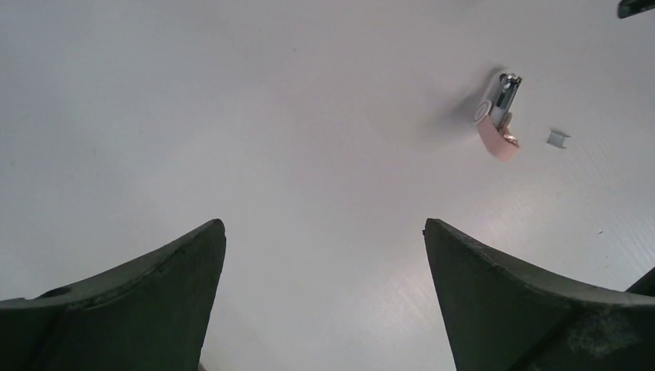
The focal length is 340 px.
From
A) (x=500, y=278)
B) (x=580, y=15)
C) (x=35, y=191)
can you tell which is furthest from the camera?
(x=580, y=15)

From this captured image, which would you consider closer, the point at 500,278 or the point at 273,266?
the point at 500,278

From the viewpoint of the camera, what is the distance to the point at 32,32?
30.7cm

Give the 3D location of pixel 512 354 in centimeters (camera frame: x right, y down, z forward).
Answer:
(4.3, 4.0, 7.9)

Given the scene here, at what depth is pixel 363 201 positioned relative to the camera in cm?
33.5

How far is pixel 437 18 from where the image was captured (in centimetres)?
33.1

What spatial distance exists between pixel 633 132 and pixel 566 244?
0.445 ft

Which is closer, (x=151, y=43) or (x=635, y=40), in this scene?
(x=151, y=43)

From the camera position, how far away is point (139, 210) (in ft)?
1.053

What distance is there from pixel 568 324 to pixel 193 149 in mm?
317

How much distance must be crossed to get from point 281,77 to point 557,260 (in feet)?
1.109

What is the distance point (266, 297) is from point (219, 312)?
0.047 meters

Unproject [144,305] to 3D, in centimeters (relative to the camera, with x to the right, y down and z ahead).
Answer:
(-4.5, 3.0, 8.4)

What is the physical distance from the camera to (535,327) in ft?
0.230

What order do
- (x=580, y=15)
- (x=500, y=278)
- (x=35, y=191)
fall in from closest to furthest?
(x=500, y=278) < (x=35, y=191) < (x=580, y=15)

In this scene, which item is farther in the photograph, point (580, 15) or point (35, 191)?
point (580, 15)

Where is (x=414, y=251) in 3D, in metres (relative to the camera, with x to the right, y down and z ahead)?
(0.088, 0.066, 0.341)

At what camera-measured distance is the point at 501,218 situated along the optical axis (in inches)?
13.60

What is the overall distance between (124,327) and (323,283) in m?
0.272

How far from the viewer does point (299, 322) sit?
0.337 metres

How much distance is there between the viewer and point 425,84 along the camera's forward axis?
13.12 inches

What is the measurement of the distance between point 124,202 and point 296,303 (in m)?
0.189

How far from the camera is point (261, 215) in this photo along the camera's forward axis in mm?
329
